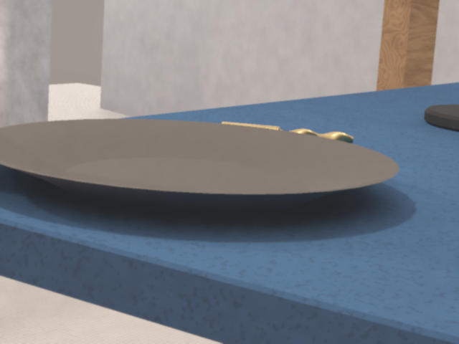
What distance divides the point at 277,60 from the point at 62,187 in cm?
401.3

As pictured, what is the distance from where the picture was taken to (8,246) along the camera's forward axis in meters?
0.518

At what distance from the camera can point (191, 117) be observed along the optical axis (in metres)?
0.944

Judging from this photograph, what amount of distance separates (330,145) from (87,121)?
0.557 ft

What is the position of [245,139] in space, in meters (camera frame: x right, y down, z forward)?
(0.011, -0.023, 0.729)

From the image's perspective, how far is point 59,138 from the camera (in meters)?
0.686

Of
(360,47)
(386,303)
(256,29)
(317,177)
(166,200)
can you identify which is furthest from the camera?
(256,29)

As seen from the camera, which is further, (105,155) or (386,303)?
(105,155)

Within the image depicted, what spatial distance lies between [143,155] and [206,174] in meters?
0.067

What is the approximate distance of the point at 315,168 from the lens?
2.190 ft

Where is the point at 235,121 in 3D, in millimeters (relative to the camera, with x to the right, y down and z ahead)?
(5, -45, 935)

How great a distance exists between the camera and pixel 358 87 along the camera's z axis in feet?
13.631

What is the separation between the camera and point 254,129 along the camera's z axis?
741 millimetres

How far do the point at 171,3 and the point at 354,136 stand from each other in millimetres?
4374

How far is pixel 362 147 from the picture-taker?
68.0 centimetres

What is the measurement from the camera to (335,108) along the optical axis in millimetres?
1085

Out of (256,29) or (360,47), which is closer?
(360,47)

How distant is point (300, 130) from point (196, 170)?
0.193 metres

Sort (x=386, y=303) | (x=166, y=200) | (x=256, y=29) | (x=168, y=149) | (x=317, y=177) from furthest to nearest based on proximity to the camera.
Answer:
1. (x=256, y=29)
2. (x=168, y=149)
3. (x=317, y=177)
4. (x=166, y=200)
5. (x=386, y=303)

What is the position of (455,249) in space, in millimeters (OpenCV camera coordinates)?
(113, 38, 520)

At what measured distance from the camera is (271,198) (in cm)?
52.9

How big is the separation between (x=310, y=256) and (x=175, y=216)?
93 millimetres

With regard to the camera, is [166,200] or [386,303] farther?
[166,200]
